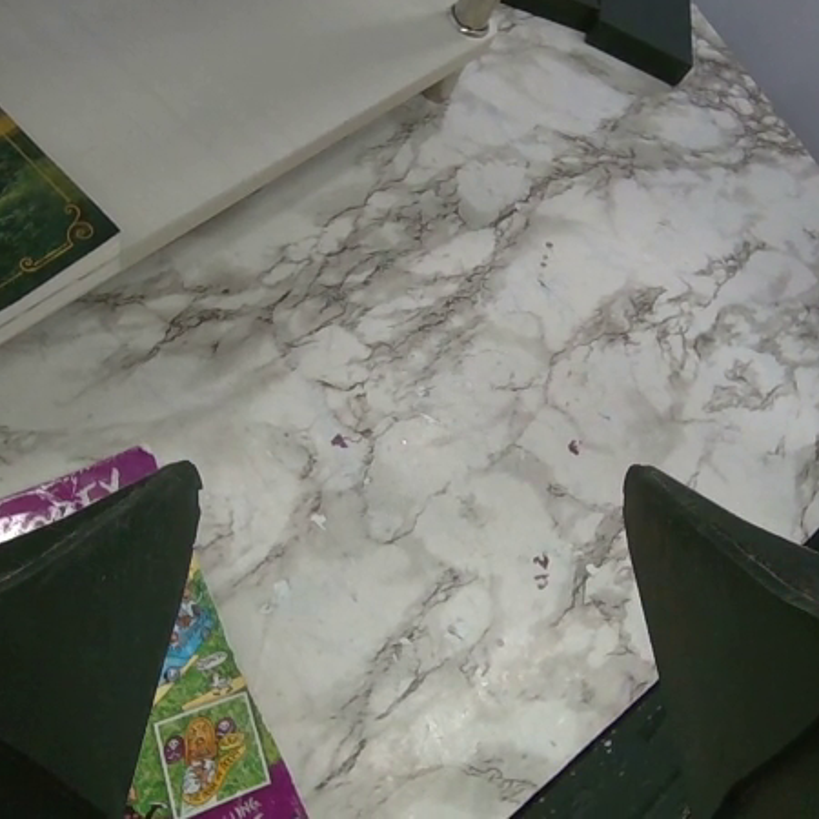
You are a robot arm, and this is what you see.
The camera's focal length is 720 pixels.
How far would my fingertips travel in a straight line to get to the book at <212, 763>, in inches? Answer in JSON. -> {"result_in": 8.4}
